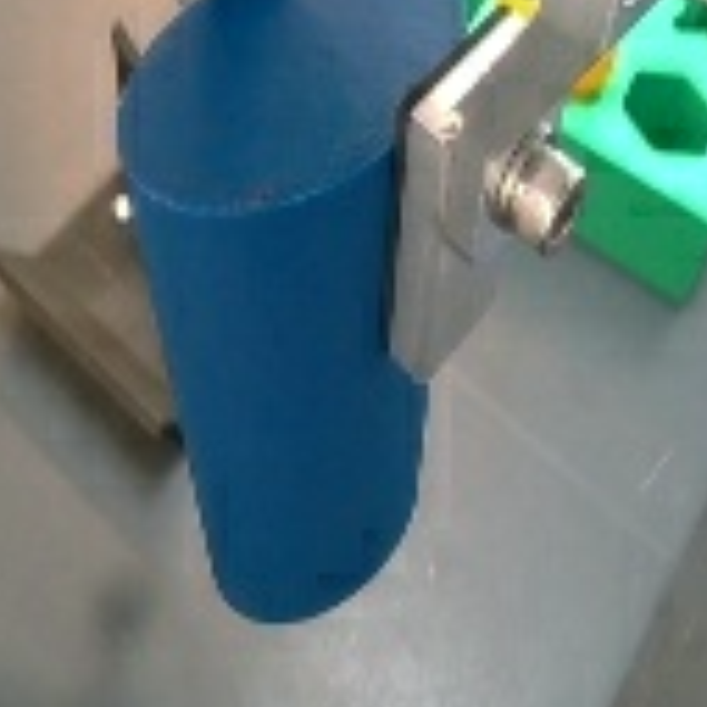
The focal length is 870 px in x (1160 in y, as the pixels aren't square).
**State how much farther from the camera the spot at 114,153 is than the spot at 386,681. Measure in centimetres. Roughly is fine.**
Relative to the camera, the spot at 114,153 is deeper than the spot at 386,681 by 12 centimetres.

**What depth would a depth sensor at the camera report for the spot at 370,325 in centimetres? Roughly is fine.**
Measured from the camera, the spot at 370,325 is 13 centimetres away.

**Can you tell how far the spot at 208,386 is from the camera in centimetres? Roughly is fine.**
From the look of it, the spot at 208,386 is 14 centimetres from the camera.

**Which is farther from the spot the photo was taken from, the spot at 253,481 or the spot at 570,665?**
Measured from the camera, the farther of the spot at 253,481 and the spot at 570,665 is the spot at 570,665.

**how far away is the spot at 13,642 from the camera in this shot
Measure in centimetres. Roughly is fine.**
The scene depth at the spot at 13,642 is 37 centimetres.

**Not the pixel distance, the real one: how far is the spot at 208,386 from the spot at 570,665 in centimetres? Roughly is fine.**
In the real scene, the spot at 208,386 and the spot at 570,665 are separated by 30 centimetres, point to point.

